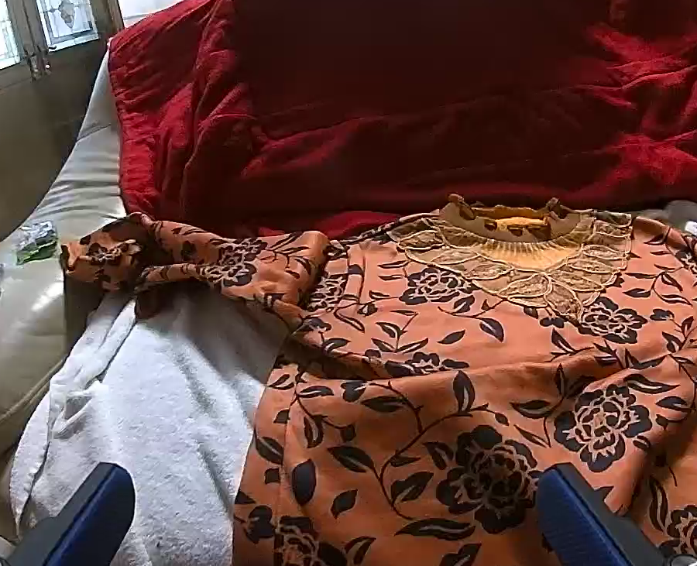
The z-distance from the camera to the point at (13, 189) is 2.423 m.
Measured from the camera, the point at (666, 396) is 0.292 m away.
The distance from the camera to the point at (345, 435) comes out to 0.328 m.
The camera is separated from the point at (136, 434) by 0.377 m.
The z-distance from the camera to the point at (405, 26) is 0.644 m.
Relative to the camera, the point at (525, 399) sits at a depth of 0.322 m.
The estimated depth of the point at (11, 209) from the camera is 2.409 m.
